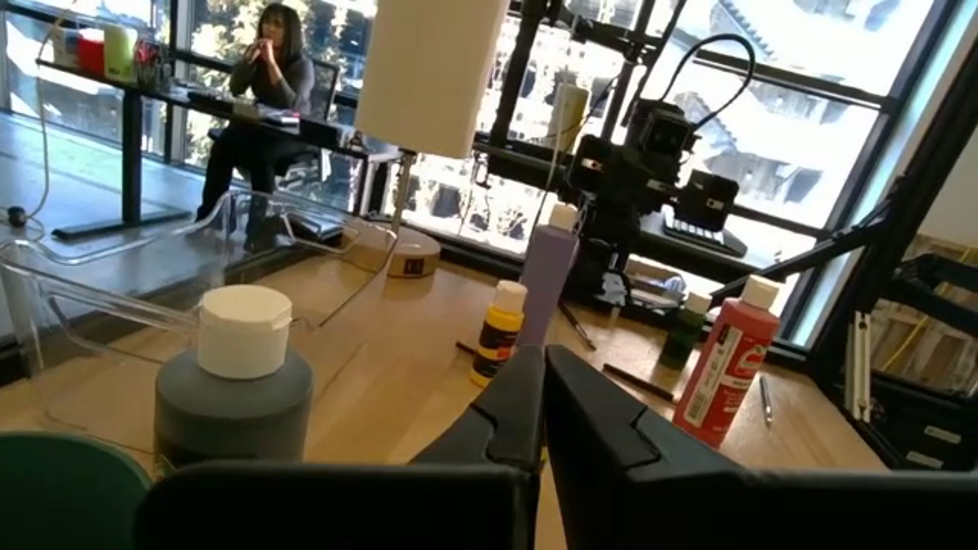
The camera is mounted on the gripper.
- left or right from the jaws to the white cap @ [246, 310]: Left.
- lateral correction for the lilac bottle: Right: 0.050 metres.
- the white cap @ [246, 310] axial distance ahead of gripper: 0.063 metres.
